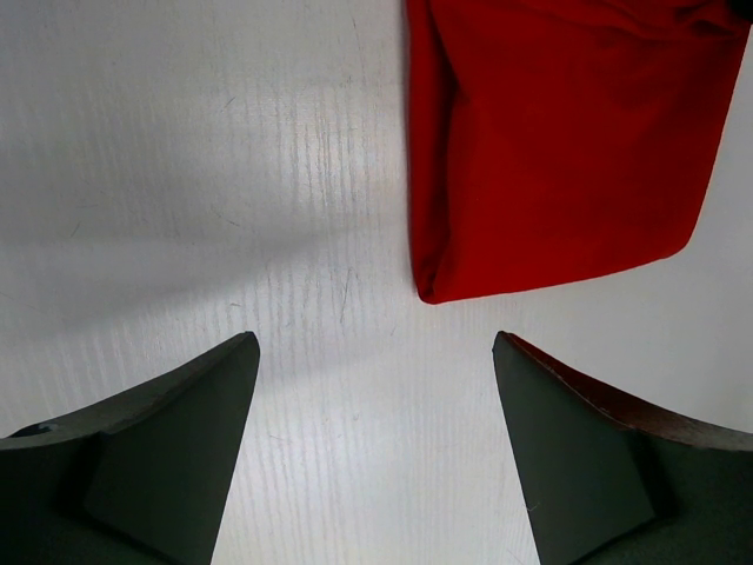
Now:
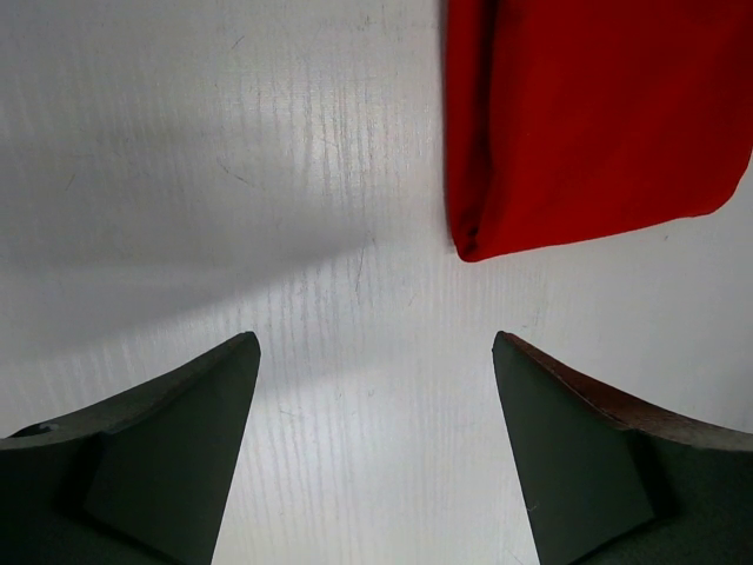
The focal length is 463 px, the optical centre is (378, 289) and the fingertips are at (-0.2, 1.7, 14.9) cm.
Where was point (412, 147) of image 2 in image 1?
[391, 191]
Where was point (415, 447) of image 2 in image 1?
[400, 468]
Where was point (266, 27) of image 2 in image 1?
[256, 87]
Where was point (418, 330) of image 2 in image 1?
[400, 356]
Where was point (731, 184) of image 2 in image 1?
[684, 237]
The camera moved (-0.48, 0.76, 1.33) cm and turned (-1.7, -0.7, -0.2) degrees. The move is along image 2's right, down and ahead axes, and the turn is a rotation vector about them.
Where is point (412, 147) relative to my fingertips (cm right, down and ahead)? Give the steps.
In image 1: (391, 191)
Lens distortion: small
With the camera's turn undone = (391, 191) rotated by (1.7, 0.7, 0.2) degrees = (397, 177)
Shift in y = 177 - 147 = 30 px
Pixels from centre = 177 - 289 = -112 px
Depth = (focal length · move down - pixels from centre · move ahead) / shift = (463 · 0.76 - (-112) · 1.33) / 30 = (351.88 - (-148.96)) / 30 = 500.84 / 30 = 16.7 cm
Right of the camera = (x - centre x) · depth / focal length = (412 - 378) · 16.7 / 463 = 1.2 cm
Down from the camera = (y - centre y) · depth / focal length = (147 - 289) · 16.7 / 463 = -5.1 cm
Offset = (right, down, depth) - fingertips = (1.2, -5.1, 16.7) - (-0.2, 1.7, 14.9) = (1.4, -6.8, 1.8) cm
Between the fingers? no
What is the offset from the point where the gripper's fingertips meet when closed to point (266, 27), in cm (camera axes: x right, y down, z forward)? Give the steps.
In image 1: (256, 87)
Lens distortion: small
With the camera's turn undone = (256, 87) rotated by (1.7, 0.7, 0.2) degrees = (261, 71)
Shift in y = 71 - 27 = 44 px
Pixels from centre = 71 - 289 = -218 px
Depth = (focal length · move down - pixels from centre · move ahead) / shift = (463 · 0.76 - (-218) · 1.33) / 44 = (351.88 - (-289.94)) / 44 = 641.82 / 44 = 14.6 cm
Right of the camera ≈ -3.6 cm
Down from the camera ≈ -8.4 cm
Offset = (right, down, depth) - fingertips = (-3.6, -8.4, 14.6) - (-0.2, 1.7, 14.9) = (-3.4, -10.1, -0.3) cm
Between the fingers? no
